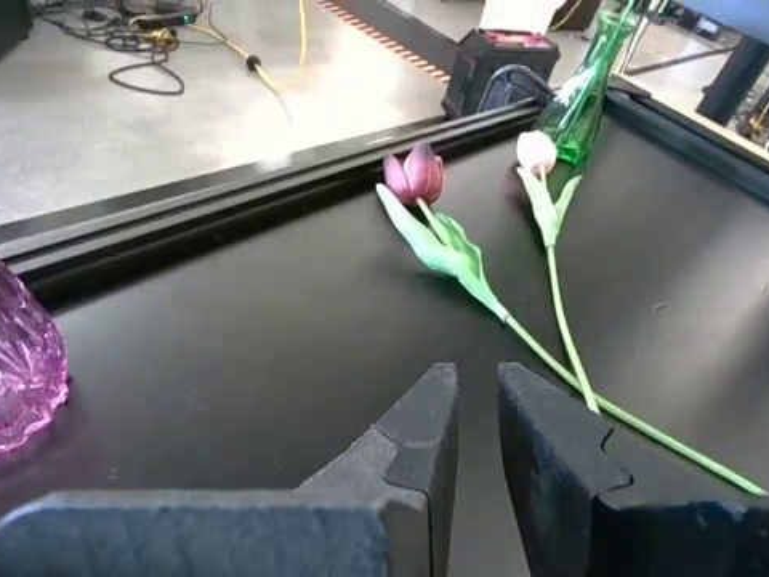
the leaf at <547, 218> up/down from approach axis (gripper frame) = down 0.027 metres
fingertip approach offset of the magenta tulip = 0.277 metres
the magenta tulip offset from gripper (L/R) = left 0.023 metres
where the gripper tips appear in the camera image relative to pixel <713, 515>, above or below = above
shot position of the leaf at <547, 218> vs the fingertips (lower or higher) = higher
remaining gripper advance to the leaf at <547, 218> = 0.297 metres
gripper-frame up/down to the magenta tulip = up 0.006 metres
